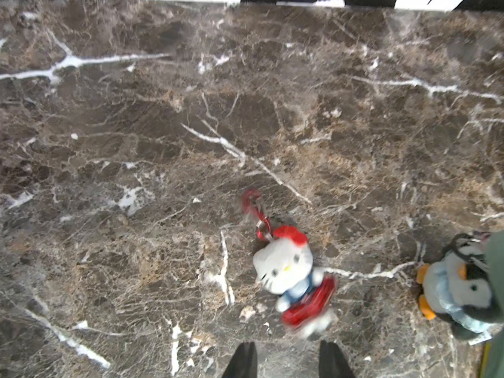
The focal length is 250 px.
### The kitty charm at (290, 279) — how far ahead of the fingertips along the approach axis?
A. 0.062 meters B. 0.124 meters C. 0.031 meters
B

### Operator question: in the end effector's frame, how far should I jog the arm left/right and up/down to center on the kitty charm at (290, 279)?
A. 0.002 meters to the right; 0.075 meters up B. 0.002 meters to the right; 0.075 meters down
B

